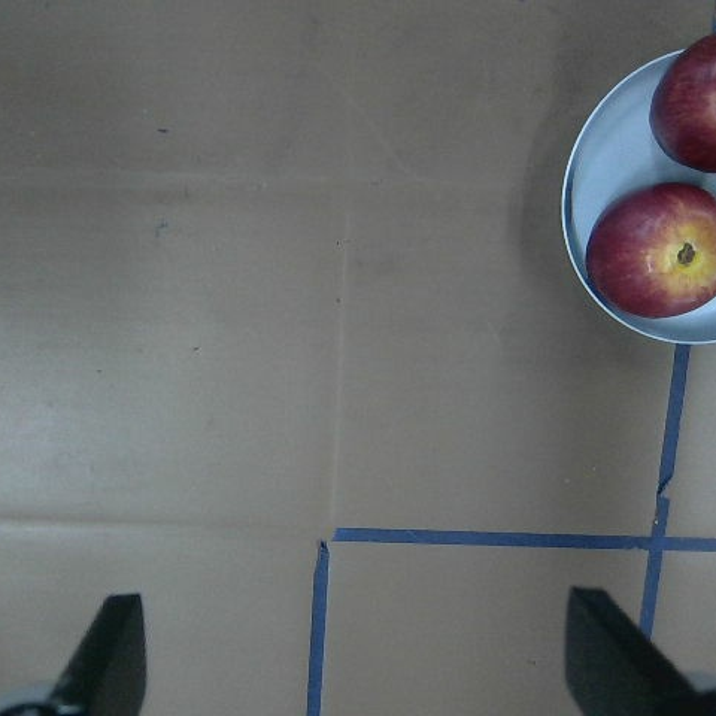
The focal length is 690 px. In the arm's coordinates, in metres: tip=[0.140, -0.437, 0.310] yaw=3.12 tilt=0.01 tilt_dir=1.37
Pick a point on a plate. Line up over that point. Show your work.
Plate: at (616, 157)
Going straight down, the gripper lands at: (320, 396)
Offset right in the picture ≈ 0.193 m
Offset up in the picture ≈ 0.155 m
Picture right, in the arm's axes = (cos(yaw), sin(yaw)) = (cos(3.12), sin(3.12)) = (-1.000, 0.022)
Picture up, in the arm's axes = (-sin(yaw), cos(yaw)) = (-0.022, -1.000)
Move = offset right × picture right + offset up × picture up = 0.193 × (-1.000, 0.022) + 0.155 × (-0.022, -1.000) = (-0.196, -0.151) m
Target = tip + move = (0.140, -0.437) + (-0.196, -0.151) = (-0.056, -0.588) m
Distance to move = √((-0.196)² + (-0.151)²) = 0.247 m
Lined up already (within 0.02 m)? 0.247 ≥ 0.02, so no
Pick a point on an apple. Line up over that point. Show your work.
Apple: at (712, 103)
Going straight down, the gripper lands at: (320, 396)
Offset right in the picture ≈ 0.215 m
Offset up in the picture ≈ 0.173 m
Picture right, in the arm's axes = (cos(yaw), sin(yaw)) = (cos(3.12), sin(3.12)) = (-1.000, 0.022)
Picture up, in the arm's axes = (-sin(yaw), cos(yaw)) = (-0.022, -1.000)
Move = offset right × picture right + offset up × picture up = 0.215 × (-1.000, 0.022) + 0.173 × (-0.022, -1.000) = (-0.219, -0.168) m
Target = tip + move = (0.140, -0.437) + (-0.219, -0.168) = (-0.079, -0.605) m
Distance to move = √((-0.219)² + (-0.168)²) = 0.276 m
Lined up already (within 0.02 m)? 0.276 ≥ 0.02, so no
